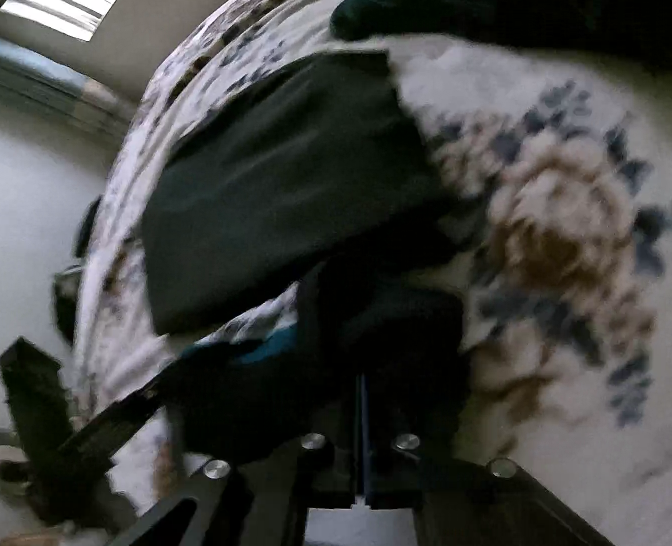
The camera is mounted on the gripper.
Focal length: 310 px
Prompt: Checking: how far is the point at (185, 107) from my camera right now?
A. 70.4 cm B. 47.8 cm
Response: B

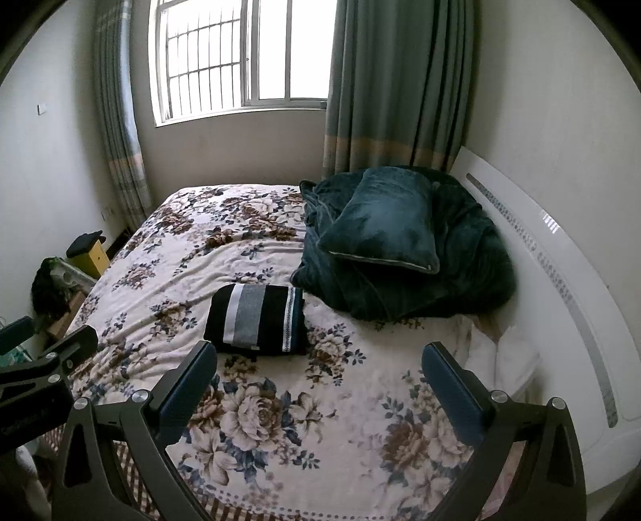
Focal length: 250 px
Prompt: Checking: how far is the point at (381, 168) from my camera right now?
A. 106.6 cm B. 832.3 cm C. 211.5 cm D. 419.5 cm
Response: A

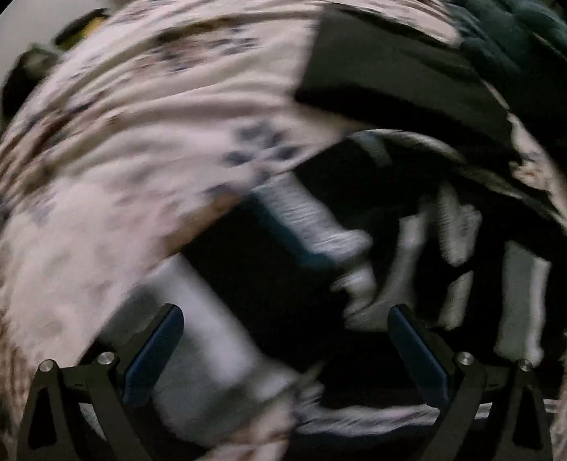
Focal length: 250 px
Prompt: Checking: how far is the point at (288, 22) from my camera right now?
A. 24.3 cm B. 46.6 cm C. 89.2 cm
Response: A

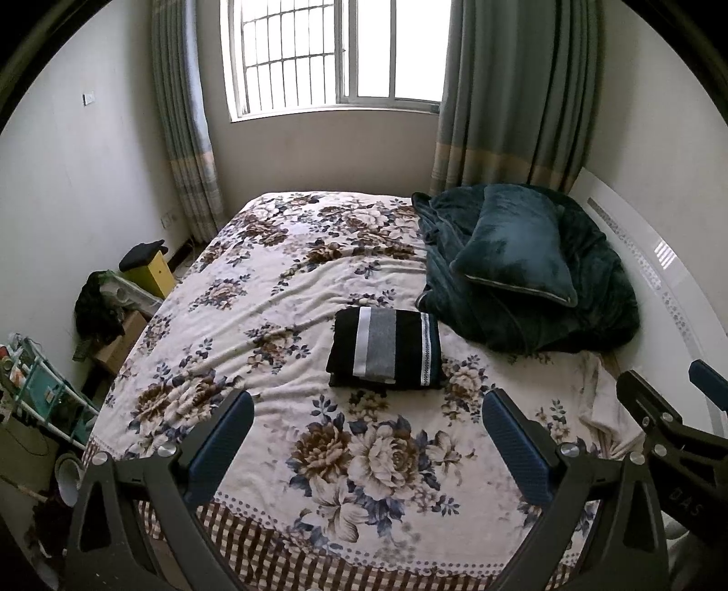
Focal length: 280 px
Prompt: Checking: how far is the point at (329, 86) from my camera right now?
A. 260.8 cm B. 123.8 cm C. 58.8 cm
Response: B

